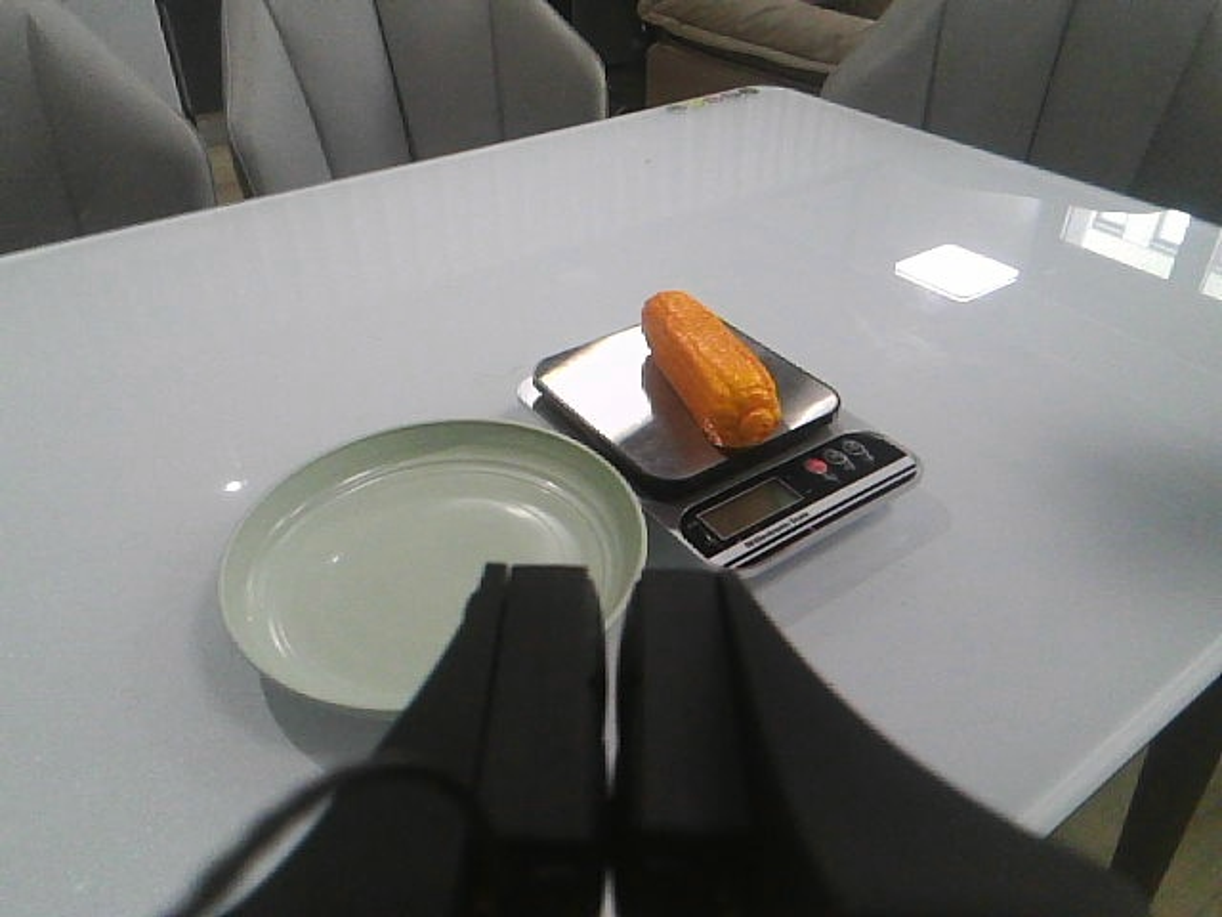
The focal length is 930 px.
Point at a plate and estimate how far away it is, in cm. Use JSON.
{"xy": [354, 564], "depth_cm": 46.4}
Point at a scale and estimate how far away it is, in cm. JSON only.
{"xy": [760, 501], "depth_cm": 47.7}
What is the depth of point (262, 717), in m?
0.399
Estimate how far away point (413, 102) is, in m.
1.226
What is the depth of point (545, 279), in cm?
73.7
